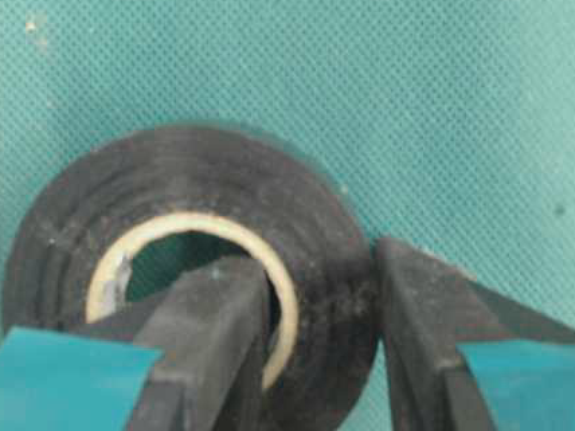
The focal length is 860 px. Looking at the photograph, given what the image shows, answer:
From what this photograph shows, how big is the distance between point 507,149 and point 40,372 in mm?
101

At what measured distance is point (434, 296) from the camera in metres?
0.11

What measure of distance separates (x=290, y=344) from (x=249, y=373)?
0.059 ft

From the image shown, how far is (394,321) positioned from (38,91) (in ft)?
0.25

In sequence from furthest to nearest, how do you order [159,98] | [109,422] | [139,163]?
[159,98], [139,163], [109,422]

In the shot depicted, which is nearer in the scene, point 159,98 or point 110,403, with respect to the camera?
point 110,403

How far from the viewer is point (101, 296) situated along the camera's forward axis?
5.41 inches

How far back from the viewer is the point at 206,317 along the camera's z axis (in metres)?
0.10

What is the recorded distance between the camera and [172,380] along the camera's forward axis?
0.08 meters

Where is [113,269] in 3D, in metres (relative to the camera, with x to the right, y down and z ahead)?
(-0.028, 0.009, 0.136)

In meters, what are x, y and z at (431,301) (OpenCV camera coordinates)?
(0.019, 0.011, 0.110)

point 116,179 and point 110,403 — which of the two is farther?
point 116,179

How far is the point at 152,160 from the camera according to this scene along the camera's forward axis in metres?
0.13

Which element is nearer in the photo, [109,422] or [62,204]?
[109,422]

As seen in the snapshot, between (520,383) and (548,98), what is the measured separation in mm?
83

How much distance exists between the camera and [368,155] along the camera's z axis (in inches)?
6.13

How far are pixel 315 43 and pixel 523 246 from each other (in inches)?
2.12

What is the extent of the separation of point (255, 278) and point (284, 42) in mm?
48

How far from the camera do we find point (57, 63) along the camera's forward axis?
0.15 meters

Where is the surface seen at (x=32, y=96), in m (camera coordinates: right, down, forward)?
(-0.045, -0.021, 0.154)

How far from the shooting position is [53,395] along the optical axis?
77mm

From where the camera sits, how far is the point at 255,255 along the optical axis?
5.36 inches

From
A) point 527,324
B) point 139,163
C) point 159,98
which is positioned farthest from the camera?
point 159,98
